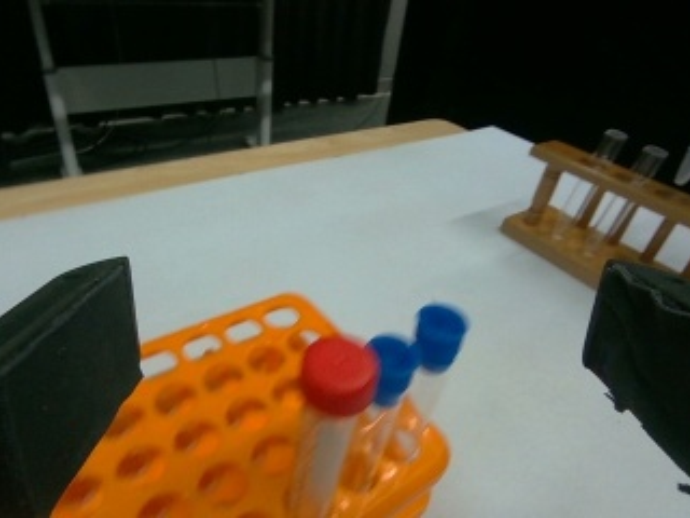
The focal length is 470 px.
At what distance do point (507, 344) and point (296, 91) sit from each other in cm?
233.5

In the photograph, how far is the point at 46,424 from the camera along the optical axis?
61 millimetres

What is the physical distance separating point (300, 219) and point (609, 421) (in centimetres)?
27.2

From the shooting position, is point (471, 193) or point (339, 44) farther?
point (339, 44)

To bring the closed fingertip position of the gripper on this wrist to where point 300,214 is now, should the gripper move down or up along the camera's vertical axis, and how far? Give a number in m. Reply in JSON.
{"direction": "up", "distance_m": 0.048}

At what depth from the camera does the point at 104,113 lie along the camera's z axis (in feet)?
6.404

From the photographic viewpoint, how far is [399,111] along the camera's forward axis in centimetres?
164.6

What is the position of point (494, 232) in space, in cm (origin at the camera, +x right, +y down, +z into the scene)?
(13.9, -2.5, 44.6)

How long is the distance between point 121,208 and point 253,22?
1.930 meters

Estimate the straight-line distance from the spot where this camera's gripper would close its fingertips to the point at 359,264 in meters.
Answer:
0.262

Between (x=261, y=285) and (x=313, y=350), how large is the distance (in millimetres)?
219

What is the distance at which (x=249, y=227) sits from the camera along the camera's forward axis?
398 mm

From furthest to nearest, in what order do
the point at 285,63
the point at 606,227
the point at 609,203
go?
the point at 285,63 > the point at 609,203 > the point at 606,227

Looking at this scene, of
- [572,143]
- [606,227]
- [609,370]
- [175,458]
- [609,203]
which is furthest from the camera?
[572,143]

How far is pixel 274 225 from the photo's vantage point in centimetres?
40.6

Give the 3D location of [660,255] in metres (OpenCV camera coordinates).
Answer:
(0.287, -0.003, 0.442)

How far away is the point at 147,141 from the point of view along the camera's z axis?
196.0 centimetres

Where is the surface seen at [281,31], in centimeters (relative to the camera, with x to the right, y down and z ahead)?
(-30.4, -108.1, 220.4)

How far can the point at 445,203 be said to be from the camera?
1.574 feet

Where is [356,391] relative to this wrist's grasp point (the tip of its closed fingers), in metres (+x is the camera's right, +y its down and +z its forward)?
(0.000, 0.026, 0.006)

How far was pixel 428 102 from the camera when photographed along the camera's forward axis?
1515mm

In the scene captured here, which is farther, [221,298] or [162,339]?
[221,298]

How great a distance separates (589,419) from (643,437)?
29 millimetres

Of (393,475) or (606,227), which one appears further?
(606,227)

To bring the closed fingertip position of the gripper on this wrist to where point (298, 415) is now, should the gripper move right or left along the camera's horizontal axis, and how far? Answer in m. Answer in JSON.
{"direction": "left", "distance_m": 0.023}

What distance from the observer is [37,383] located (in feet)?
0.194

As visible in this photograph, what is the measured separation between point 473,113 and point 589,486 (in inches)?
49.73
